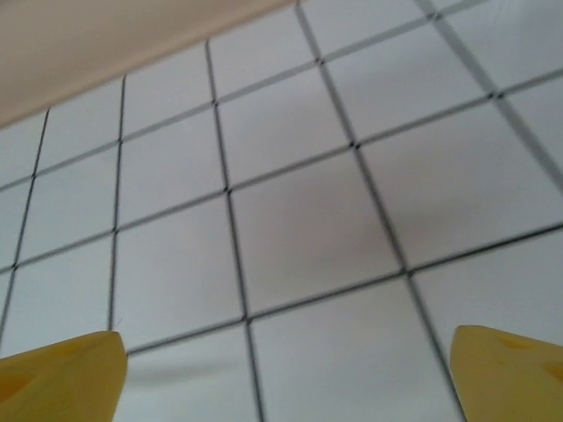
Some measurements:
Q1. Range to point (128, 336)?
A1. 24.5 cm

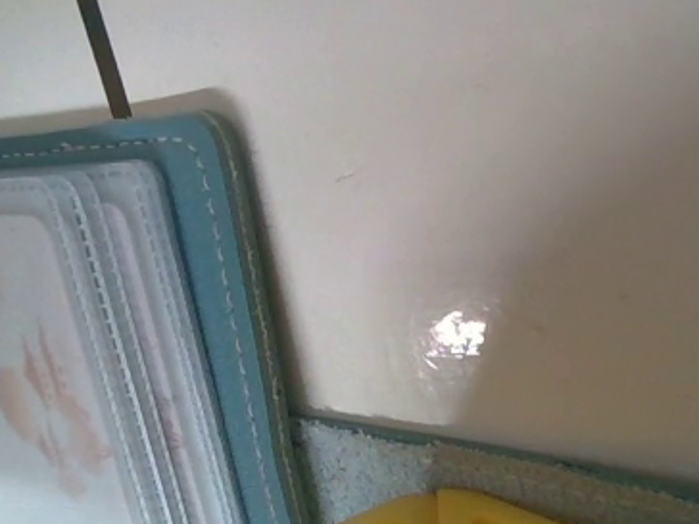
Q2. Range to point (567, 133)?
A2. 7.0 cm

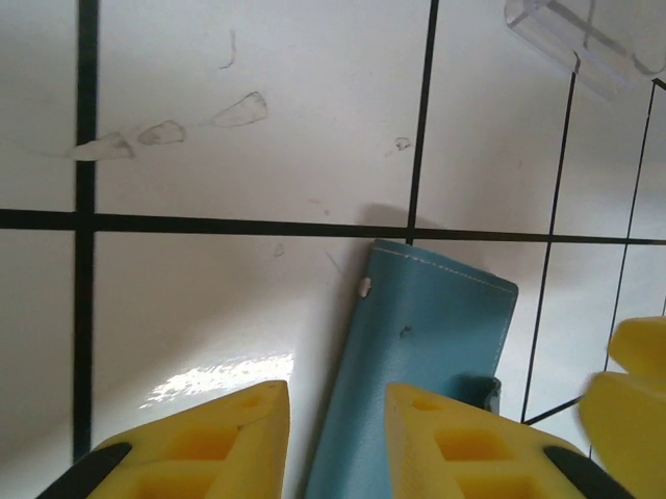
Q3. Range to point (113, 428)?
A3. 9.8 cm

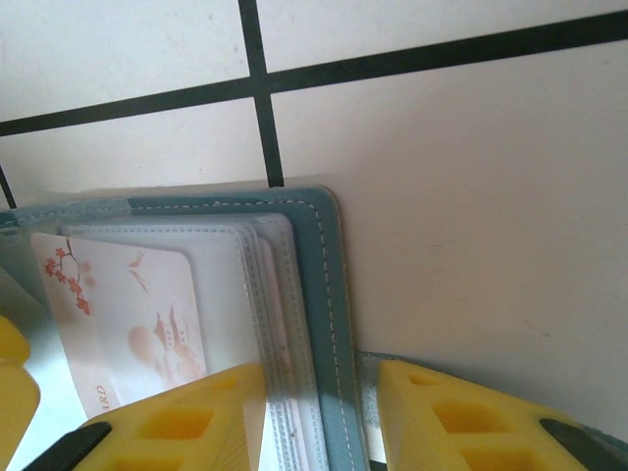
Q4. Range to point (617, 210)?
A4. 6.3 cm

